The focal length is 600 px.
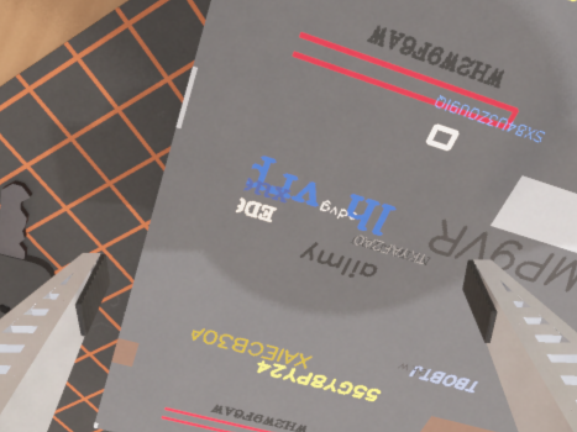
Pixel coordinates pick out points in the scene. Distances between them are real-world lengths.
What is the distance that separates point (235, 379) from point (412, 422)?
0.203 ft

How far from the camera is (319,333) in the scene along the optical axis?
0.595ft

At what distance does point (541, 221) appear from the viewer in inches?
6.31

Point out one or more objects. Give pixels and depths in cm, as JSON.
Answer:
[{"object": "book", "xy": [361, 214], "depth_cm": 15.9}, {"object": "key", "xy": [4, 262], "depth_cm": 18.6}]

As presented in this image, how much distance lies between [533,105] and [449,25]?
0.096 ft

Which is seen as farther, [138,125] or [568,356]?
[138,125]

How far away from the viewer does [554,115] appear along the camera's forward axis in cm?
14.4

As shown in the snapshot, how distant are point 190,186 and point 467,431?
128mm

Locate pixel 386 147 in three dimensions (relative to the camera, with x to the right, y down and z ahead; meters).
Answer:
(0.024, -0.017, 0.149)

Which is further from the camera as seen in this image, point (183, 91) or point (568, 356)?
point (183, 91)

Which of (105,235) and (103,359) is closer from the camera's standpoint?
(105,235)

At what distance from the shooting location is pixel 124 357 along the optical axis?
0.610 ft

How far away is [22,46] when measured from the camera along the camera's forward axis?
15.5 cm

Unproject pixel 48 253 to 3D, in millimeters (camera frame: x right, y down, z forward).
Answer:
(-75, 12, 188)

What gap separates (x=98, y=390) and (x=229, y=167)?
0.117 m

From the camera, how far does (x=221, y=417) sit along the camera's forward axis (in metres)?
0.201

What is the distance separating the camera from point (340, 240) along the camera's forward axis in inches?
6.42

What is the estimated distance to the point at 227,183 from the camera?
154 mm
